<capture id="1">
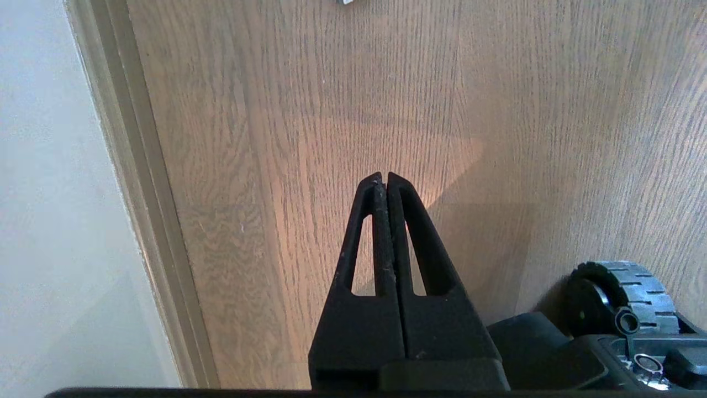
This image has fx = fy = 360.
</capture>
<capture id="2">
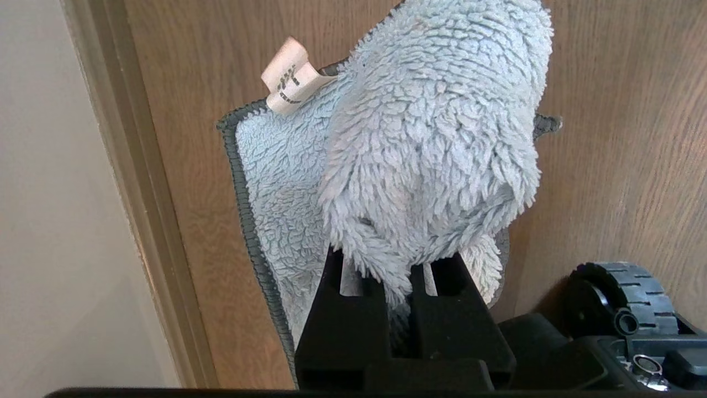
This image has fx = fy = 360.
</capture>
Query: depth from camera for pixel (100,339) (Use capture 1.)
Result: 38.2 cm
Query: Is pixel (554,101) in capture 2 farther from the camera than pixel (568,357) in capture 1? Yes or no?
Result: Yes
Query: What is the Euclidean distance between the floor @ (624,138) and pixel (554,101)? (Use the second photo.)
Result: 11.0 cm
